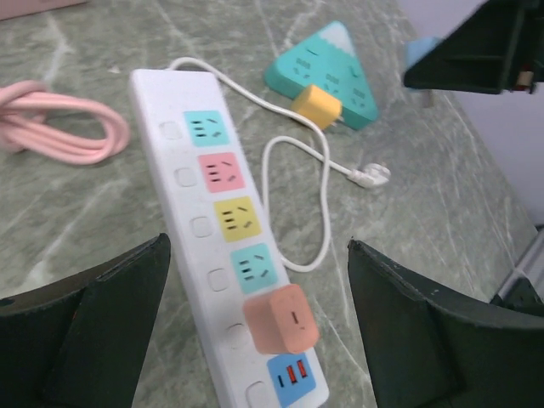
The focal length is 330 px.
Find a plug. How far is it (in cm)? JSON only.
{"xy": [282, 326], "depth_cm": 21.1}
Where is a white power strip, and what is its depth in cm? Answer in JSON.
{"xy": [223, 244], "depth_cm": 25.7}
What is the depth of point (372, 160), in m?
0.436
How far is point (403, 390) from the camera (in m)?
0.088
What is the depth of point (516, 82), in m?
0.246
